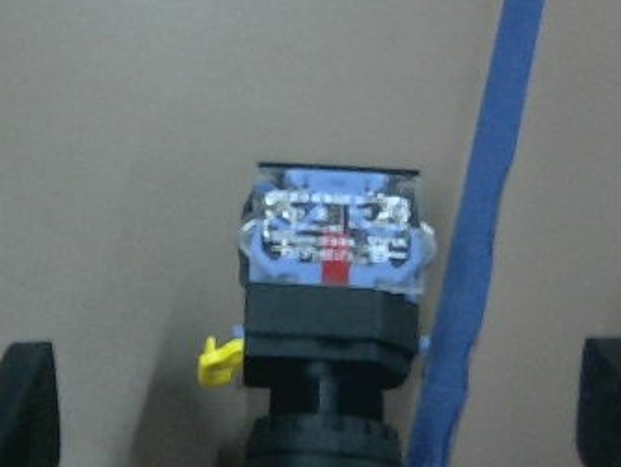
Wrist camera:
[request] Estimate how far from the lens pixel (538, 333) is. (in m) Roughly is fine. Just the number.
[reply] 0.19
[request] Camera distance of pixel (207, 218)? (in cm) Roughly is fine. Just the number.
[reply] 19
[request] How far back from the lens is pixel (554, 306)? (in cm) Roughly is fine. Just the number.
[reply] 19
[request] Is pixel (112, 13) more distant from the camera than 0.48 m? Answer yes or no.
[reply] No
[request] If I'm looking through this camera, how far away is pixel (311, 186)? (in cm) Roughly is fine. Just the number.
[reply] 16
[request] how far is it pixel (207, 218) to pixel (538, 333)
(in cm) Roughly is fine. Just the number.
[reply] 7
